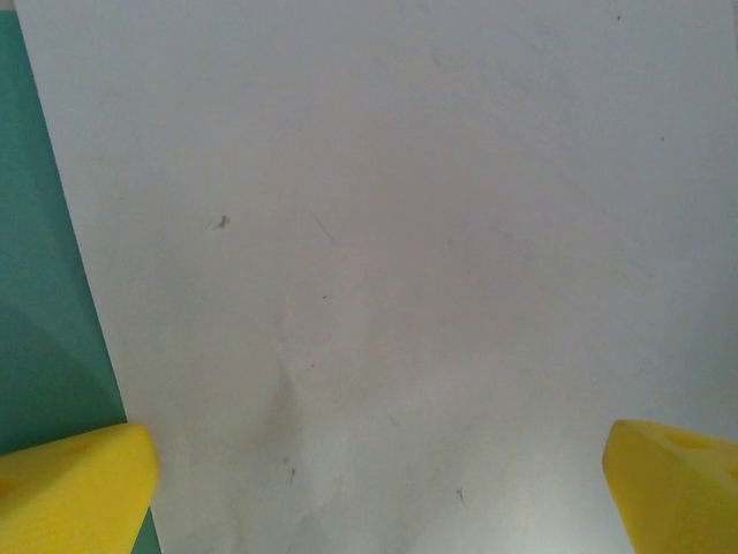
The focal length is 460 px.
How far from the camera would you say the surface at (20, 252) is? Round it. The camera is 0.08 meters from the surface at (20, 252).
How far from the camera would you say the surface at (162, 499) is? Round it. The camera is 0.09 meters from the surface at (162, 499).
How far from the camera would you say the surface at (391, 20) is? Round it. The camera is 0.11 meters from the surface at (391, 20).
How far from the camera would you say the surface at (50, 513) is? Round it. The camera is 0.07 meters from the surface at (50, 513).
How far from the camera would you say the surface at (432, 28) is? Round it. The camera is 0.11 meters from the surface at (432, 28).
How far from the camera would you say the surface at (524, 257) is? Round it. The camera is 0.13 meters from the surface at (524, 257).
